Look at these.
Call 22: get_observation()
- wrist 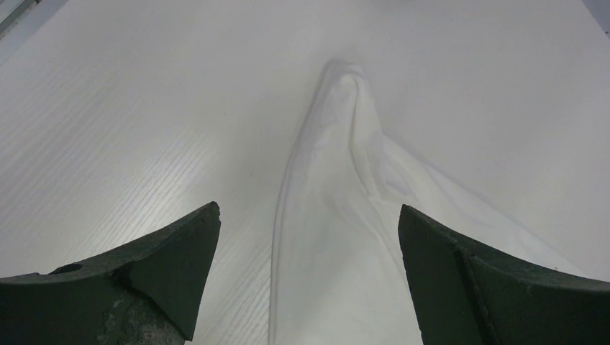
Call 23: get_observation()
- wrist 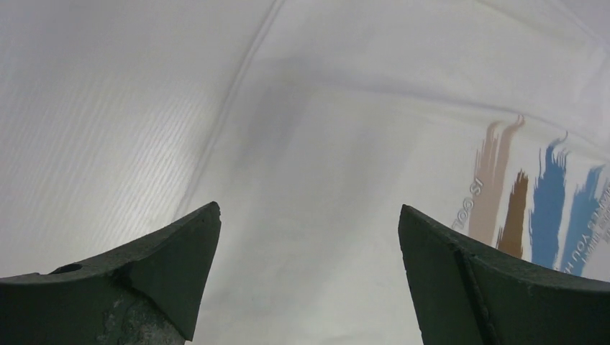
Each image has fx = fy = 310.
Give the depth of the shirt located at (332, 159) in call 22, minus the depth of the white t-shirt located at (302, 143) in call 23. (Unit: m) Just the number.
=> 0.07
